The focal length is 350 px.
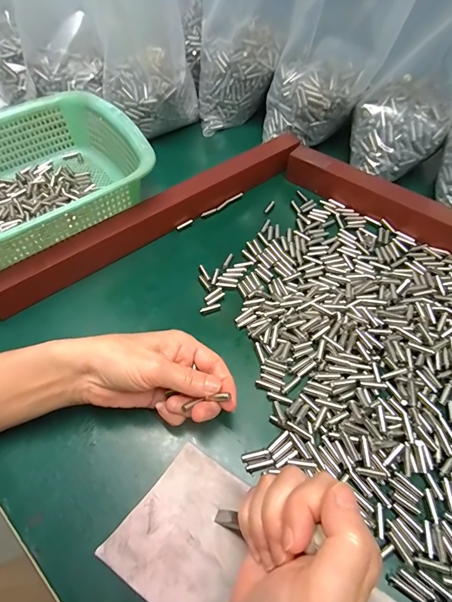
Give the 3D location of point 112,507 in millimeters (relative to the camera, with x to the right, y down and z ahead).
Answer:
(-83, 147, 256)

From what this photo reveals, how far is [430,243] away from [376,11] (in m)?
0.26

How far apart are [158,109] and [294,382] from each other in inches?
15.32

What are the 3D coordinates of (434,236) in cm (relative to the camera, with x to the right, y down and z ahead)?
(21.7, -6.9, 38.6)

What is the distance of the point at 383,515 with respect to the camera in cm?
25.6

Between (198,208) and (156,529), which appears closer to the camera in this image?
(156,529)

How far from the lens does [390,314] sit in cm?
33.9

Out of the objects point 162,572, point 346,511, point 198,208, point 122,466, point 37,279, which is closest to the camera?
point 346,511

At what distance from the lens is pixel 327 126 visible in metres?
0.46

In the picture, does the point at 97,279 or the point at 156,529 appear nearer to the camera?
the point at 156,529

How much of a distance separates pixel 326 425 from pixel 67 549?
20.4cm

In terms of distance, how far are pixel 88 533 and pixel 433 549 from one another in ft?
0.75

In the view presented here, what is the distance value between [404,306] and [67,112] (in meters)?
0.47

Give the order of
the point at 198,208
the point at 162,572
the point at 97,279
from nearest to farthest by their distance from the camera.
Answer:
the point at 162,572
the point at 97,279
the point at 198,208

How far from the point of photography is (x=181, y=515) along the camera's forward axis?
0.26 metres

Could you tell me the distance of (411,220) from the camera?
39.4 centimetres

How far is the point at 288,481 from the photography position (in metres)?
0.20

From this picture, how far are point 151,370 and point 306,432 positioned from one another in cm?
13.0

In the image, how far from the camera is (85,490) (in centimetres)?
26.3

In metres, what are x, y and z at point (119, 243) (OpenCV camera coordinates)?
(-0.116, -0.062, 0.371)

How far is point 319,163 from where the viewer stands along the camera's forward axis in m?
0.42

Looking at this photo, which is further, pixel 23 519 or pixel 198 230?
pixel 198 230

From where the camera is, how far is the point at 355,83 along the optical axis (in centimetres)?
43.1
